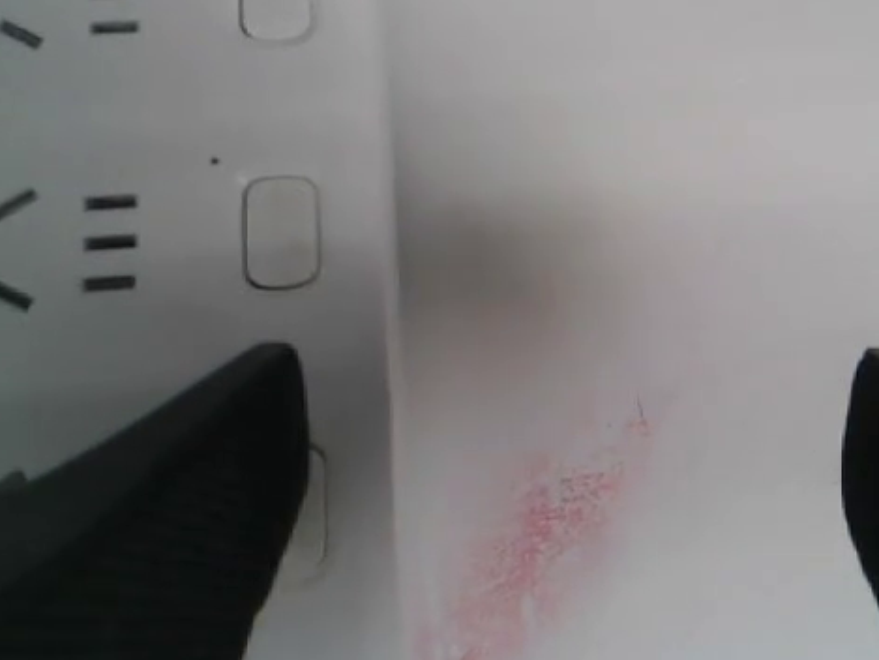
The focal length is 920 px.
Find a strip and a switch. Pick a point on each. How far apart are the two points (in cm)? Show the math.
Strip: pixel (19, 201), depth ≈ 14.4 cm
Switch: pixel (282, 231), depth ≈ 14.8 cm
Offset across the image ≈ 3.9 cm
Depth offset = 14.8 - 14.4 = 0.4 cm
Distance = sqrt(offset across the image^2 + depth offset^2) = sqrt(3.9^2 + 0.4^2) = 3.9 cm
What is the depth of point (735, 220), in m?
0.186
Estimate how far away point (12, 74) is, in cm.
14.8
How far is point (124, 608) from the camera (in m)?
0.067
